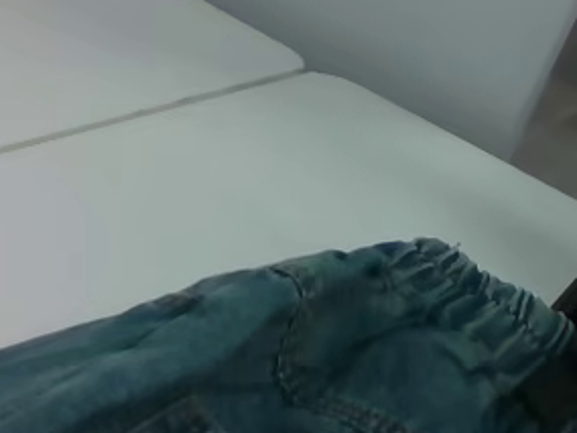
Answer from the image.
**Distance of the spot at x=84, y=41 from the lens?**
71.5 centimeters

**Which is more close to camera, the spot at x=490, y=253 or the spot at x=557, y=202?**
the spot at x=490, y=253

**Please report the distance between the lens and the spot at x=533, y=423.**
42.9 centimeters

